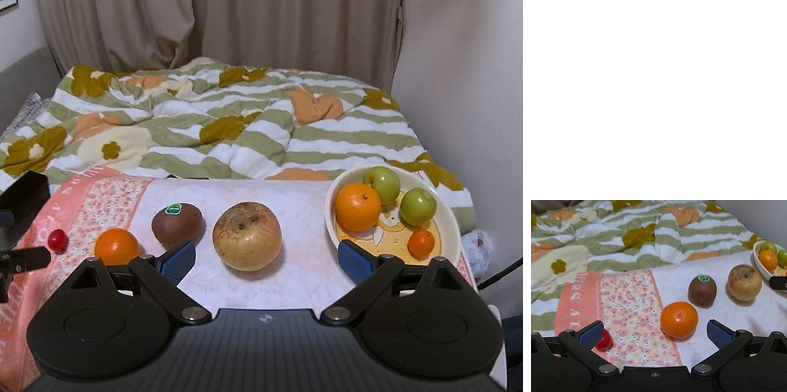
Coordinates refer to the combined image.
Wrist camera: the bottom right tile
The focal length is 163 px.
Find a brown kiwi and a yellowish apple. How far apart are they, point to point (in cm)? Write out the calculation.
Brown kiwi: at (702, 290), depth ~ 27.4 cm
Yellowish apple: at (744, 282), depth ~ 26.6 cm
Gap across the image ~ 8.2 cm
Depth gap = 27.4 - 26.6 = 0.8 cm
Total distance = sqrt(gap across the image**2 + depth gap**2) = sqrt(8.2**2 + 0.8**2) = 8.2 cm
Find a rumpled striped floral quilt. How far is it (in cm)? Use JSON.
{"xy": [603, 235], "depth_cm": 73.2}
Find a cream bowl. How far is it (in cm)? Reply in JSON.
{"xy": [762, 266], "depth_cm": 32.8}
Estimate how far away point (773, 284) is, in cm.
18.6
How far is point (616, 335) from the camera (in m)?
0.249
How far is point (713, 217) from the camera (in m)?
0.934
